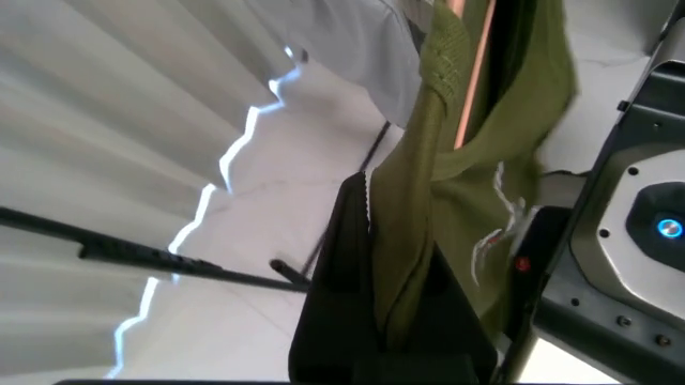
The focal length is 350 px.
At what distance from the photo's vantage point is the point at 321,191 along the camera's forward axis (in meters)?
1.258

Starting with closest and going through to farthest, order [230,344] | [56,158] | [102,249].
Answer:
[102,249] < [56,158] < [230,344]

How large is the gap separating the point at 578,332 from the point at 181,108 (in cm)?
125.6

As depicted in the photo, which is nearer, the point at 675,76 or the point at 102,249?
the point at 675,76

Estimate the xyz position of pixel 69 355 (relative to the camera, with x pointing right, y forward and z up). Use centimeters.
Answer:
(-93.1, 117.8, -55.8)

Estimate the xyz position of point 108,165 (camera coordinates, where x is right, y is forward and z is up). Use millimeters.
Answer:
(-723, 1075, 89)

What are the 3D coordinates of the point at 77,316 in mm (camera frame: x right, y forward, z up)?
(-896, 1171, -419)

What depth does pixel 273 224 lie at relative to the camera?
1288 millimetres

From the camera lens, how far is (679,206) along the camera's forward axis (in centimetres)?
28.1

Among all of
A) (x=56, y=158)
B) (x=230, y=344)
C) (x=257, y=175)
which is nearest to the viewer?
(x=56, y=158)

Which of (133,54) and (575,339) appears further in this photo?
(133,54)

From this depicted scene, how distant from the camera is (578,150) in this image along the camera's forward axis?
3.193 feet

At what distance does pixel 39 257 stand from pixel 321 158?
92.0cm

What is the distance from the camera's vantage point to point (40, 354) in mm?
1105

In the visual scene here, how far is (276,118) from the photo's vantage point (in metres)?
1.461

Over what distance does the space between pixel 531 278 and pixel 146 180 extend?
46.89 inches

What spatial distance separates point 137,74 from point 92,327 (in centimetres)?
91.8

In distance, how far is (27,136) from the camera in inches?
34.83

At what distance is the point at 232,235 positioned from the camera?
1.336m

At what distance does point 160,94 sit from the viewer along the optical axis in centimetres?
112.3

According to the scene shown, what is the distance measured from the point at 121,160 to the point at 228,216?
0.425 m

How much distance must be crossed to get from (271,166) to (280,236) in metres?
0.301

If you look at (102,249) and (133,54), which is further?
(133,54)
